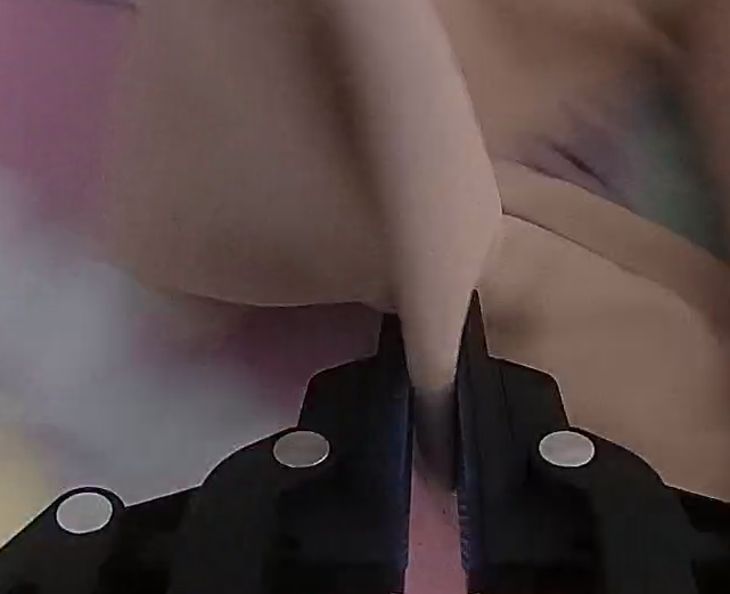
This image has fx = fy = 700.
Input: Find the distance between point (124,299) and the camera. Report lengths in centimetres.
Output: That's 15 centimetres.
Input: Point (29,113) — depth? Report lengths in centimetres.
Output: 16 centimetres, roughly.
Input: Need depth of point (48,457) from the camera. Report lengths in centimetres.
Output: That's 14 centimetres.
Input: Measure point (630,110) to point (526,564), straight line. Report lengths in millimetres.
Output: Just about 118 millimetres.
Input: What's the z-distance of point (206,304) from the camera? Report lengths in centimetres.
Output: 15 centimetres.
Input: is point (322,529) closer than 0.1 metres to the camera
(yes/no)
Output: Yes.
